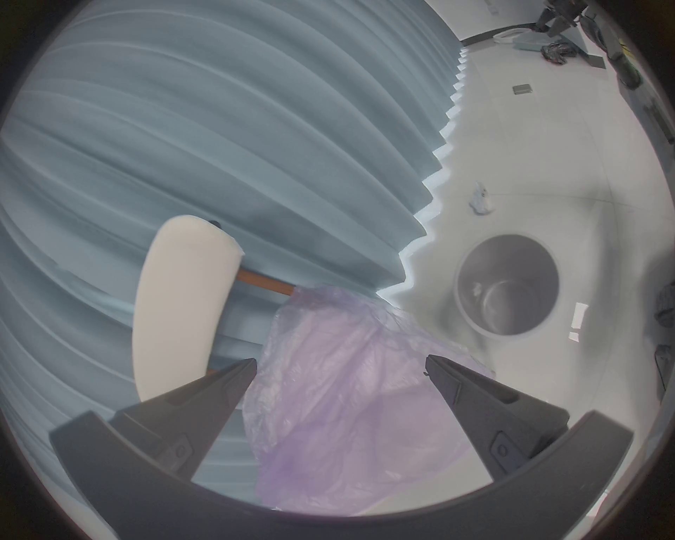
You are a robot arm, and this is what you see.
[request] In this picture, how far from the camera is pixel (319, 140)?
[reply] ~417mm
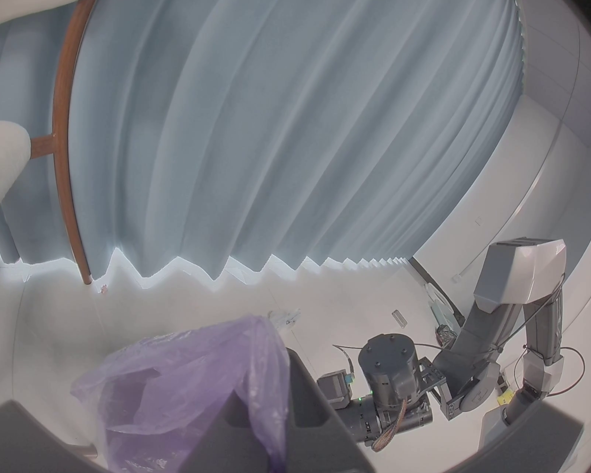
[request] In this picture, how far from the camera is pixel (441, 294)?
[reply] ~1908mm
